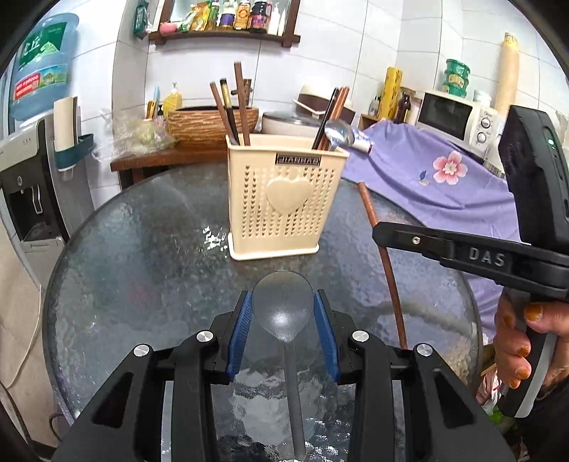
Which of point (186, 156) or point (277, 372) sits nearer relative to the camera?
point (277, 372)

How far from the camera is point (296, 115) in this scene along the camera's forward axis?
0.845 metres

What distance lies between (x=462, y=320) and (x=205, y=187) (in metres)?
0.574

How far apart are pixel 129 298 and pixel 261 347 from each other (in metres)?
0.172

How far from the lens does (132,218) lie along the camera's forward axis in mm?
338

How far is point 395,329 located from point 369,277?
0.309ft

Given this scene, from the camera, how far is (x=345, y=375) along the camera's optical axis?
0.206 feet

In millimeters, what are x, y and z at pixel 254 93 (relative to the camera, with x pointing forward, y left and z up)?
(971, 161, 774)

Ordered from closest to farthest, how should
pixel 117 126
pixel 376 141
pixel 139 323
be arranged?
pixel 139 323 → pixel 117 126 → pixel 376 141

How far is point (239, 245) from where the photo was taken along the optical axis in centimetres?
28.5

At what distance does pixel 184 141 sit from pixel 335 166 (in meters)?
0.705

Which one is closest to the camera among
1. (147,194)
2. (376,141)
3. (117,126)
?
(147,194)

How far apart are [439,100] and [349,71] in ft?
1.857

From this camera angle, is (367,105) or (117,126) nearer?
(117,126)

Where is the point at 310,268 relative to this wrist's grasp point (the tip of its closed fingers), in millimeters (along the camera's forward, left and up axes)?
(175, -37, -7)

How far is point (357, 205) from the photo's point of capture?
495 millimetres

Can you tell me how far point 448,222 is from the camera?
2.038 ft

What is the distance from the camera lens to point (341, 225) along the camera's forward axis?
41.2 cm

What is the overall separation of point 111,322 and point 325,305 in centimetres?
24.2

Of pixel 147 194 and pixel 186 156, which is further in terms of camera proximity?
pixel 186 156

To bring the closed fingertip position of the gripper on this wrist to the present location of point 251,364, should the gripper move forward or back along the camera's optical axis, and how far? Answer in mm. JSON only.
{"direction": "forward", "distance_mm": 54}

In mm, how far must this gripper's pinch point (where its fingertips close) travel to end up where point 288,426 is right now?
128

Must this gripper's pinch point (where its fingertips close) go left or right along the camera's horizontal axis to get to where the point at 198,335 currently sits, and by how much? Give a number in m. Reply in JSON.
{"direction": "left", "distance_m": 0.034}

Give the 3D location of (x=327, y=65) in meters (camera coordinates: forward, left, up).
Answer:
(0.940, -0.247, 0.998)

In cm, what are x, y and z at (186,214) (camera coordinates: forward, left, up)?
(37.0, 17.8, 4.5)

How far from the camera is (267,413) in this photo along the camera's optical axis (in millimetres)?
146

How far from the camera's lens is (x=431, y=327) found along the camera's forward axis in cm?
23.5
